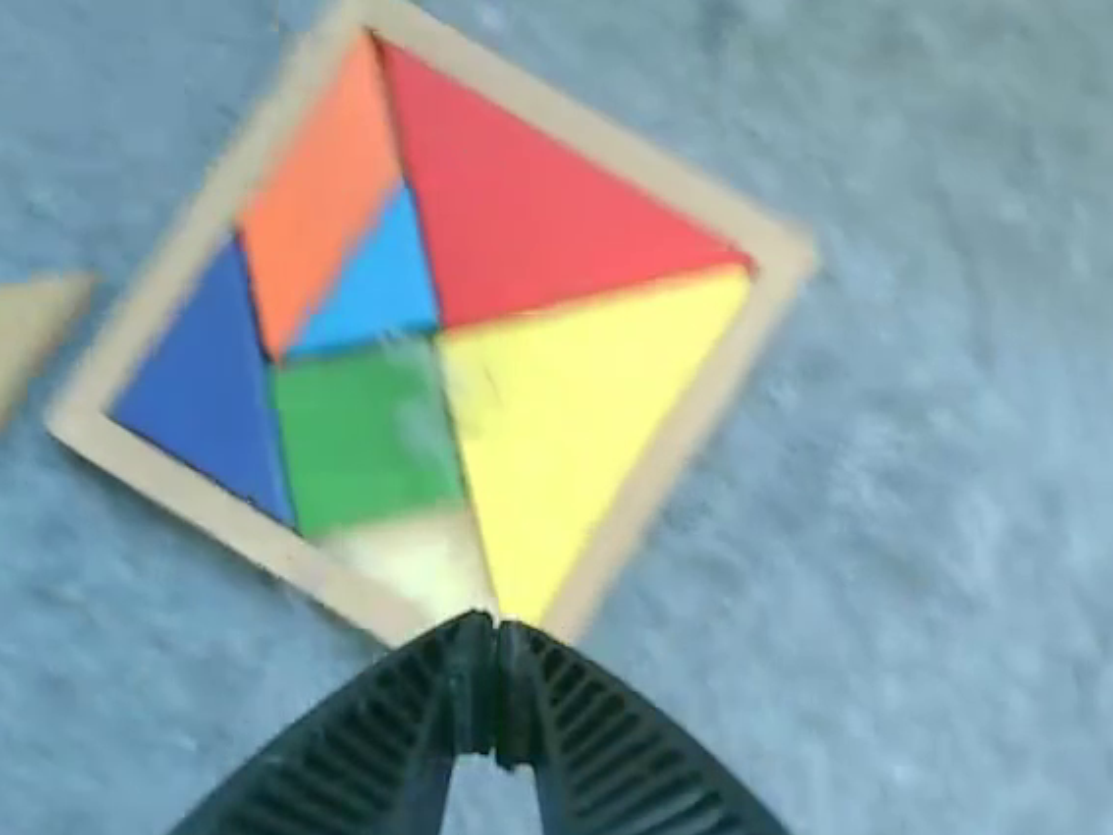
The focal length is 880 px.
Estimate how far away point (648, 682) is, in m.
0.191
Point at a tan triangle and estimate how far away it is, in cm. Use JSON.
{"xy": [0, 333], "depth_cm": 18.8}
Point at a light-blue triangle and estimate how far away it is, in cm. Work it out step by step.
Position in the image: (379, 299)
Edges: (343, 270), (429, 329)
Size in pixels = sqrt((429 - 343)**2 + (329 - 270)**2) = 104 px
Real size ~ 2.2 cm
Distance from the camera = focal length * real size / size in pixels = 880 * 2.2 / 104 = 18.6 cm
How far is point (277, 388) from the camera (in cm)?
18.6
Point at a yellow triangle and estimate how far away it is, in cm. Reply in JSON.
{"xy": [562, 391], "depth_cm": 18.5}
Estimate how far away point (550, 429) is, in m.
0.185
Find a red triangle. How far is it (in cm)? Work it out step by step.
Position in the image: (532, 226)
Edges: (464, 323), (568, 150)
Size in pixels = sqrt((568 - 464)**2 + (323 - 150)**2) = 202 px
Real size ~ 4.3 cm
Distance from the camera = focal length * real size / size in pixels = 880 * 4.3 / 202 = 18.7 cm
